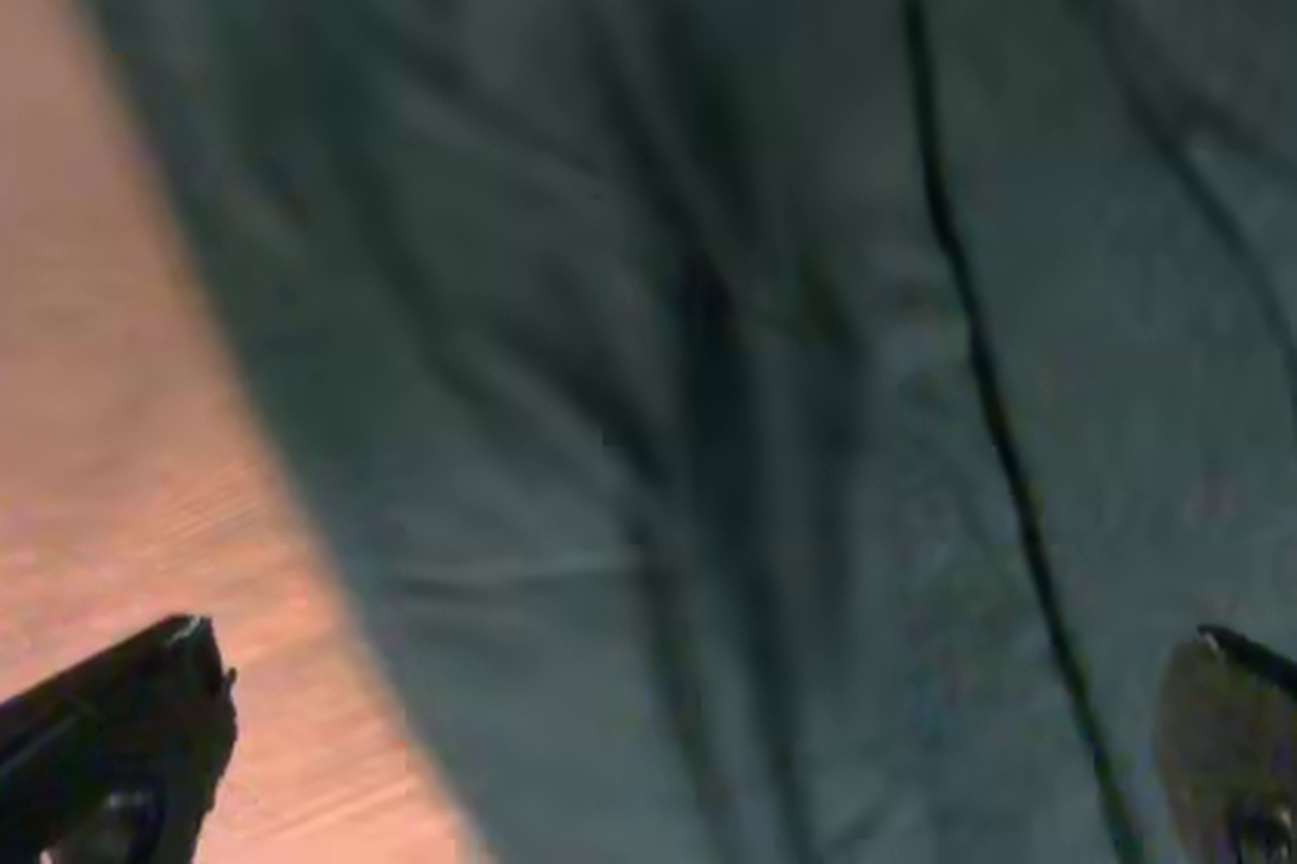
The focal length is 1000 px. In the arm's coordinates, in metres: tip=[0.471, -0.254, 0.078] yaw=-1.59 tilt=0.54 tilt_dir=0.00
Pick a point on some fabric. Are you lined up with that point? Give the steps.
Fabric: at (935, 222)
Going straight down, the gripper lands at: (698, 550)
Offset right in the image: about 0.045 m
Offset up in the image: about 0.060 m
Image right, in the arm's axes = (cos(yaw), sin(yaw)) = (cos(-1.59), sin(-1.59)) = (-0.019, -1.000)
Image up, in the arm's axes = (-sin(yaw), cos(yaw)) = (1.000, -0.019)
Move = offset right * image right + offset up * image up = 0.045 * (-0.019, -1.000) + 0.060 * (1.000, -0.019) = (0.059, -0.046) m
New position = tip + move = (0.471, -0.254) + (0.059, -0.046) = (0.530, -0.300) m
Length of the move = sqrt(0.059^2 + (-0.046)^2) = 0.075 m
Lined up (within 0.02 m)? 0.075 >= 0.02, so no
